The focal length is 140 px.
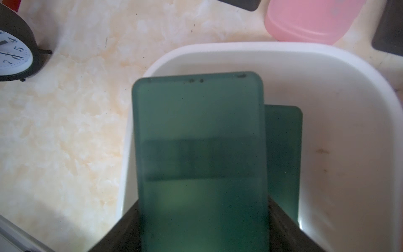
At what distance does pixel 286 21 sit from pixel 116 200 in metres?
0.266

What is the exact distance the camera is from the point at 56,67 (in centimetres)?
21.2

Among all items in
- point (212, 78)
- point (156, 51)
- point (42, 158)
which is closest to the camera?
point (212, 78)

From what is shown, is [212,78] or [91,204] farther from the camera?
[91,204]

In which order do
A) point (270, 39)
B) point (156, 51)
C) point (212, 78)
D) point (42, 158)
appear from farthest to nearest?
point (42, 158), point (156, 51), point (270, 39), point (212, 78)

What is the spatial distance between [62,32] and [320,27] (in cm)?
33.9

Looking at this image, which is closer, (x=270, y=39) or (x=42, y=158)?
(x=270, y=39)

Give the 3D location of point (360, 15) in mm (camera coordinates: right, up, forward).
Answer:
(158, 101, 140)

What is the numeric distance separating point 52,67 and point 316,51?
32.5cm

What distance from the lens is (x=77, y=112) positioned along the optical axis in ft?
0.649

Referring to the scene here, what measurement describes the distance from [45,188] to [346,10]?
402 mm

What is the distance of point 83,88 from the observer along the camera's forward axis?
19.9 cm

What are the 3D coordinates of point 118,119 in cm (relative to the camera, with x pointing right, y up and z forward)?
(-11.0, 0.5, 18.4)

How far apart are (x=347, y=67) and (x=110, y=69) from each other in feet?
0.790

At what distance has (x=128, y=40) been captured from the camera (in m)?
0.192

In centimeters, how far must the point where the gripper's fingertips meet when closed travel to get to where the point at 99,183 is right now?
16.5

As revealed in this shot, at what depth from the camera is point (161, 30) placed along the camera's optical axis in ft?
0.601

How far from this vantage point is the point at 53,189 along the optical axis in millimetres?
196

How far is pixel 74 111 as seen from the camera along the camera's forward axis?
0.652 ft

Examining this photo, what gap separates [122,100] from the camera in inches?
7.31

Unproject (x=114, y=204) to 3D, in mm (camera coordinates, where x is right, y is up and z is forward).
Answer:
(-109, -93, 176)

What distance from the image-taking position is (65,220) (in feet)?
0.615

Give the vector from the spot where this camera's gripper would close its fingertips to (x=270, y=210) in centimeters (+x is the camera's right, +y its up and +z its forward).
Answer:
(3.3, 0.7, -1.7)

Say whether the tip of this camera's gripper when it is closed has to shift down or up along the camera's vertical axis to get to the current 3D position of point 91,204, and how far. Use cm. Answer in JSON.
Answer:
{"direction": "down", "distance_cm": 4.5}

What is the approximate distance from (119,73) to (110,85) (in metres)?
0.021

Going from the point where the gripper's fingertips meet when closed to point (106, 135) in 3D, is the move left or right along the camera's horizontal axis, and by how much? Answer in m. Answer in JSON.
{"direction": "left", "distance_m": 0.131}

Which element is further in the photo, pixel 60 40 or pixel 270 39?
pixel 60 40
